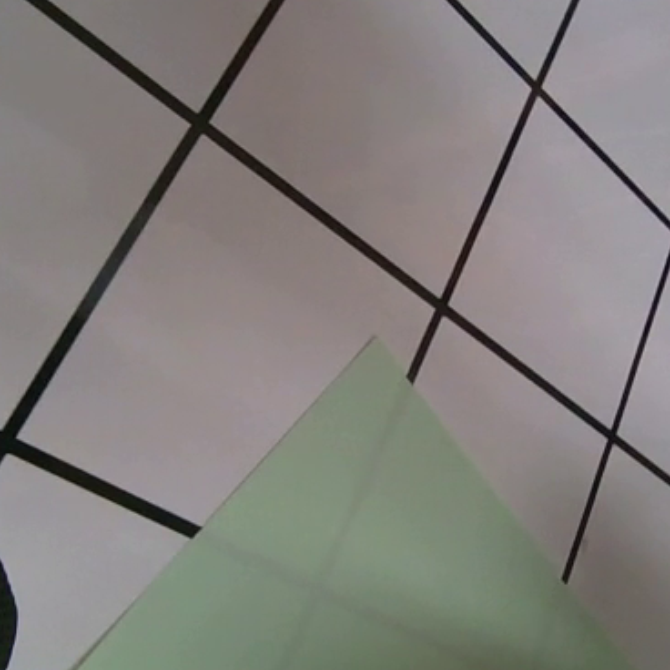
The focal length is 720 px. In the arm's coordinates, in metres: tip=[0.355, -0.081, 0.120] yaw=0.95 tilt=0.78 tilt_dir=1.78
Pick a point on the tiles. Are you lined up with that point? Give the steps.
Tiles: pixel (42, 159)
Going straight down, the gripper lands at: (118, 490)
Offset right in the picture ≈ -0.021 m
Offset up in the picture ≈ 0.083 m
Picture right, in the arm's axes = (cos(yaw), sin(yaw)) = (cos(0.95), sin(0.95)) = (0.582, 0.813)
Picture up, in the arm's axes = (-sin(yaw), cos(yaw)) = (-0.813, 0.582)
Move = offset right × picture right + offset up × picture up = -0.021 × (0.582, 0.813) + 0.083 × (-0.813, 0.582) = (-0.080, 0.031) m
Goal = tip + move = (0.355, -0.081) + (-0.080, 0.031) = (0.275, -0.050) m
Length of the move = √((-0.080)² + 0.031²) = 0.086 m
Lined up (within 0.02 m)? 0.086 ≥ 0.02, so no
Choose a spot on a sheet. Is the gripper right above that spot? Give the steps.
Sheet: pixel (370, 614)
Going straight down, the gripper lands at: (118, 490)
Offset right in the picture ≈ 0.079 m
Offset up in the picture ≈ -0.045 m
Picture right, in the arm's axes = (cos(yaw), sin(yaw)) = (cos(0.95), sin(0.95)) = (0.582, 0.813)
Picture up, in the arm's axes = (-sin(yaw), cos(yaw)) = (-0.813, 0.582)
Move = offset right × picture right + offset up × picture up = 0.079 × (0.582, 0.813) + (-0.045) × (-0.813, 0.582) = (0.083, 0.038) m
Goal = tip + move = (0.355, -0.081) + (0.083, 0.038) = (0.438, -0.043) m
Length of the move = √(0.083² + 0.038²) = 0.091 m
Lined up (within 0.02 m)? 0.091 ≥ 0.02, so no
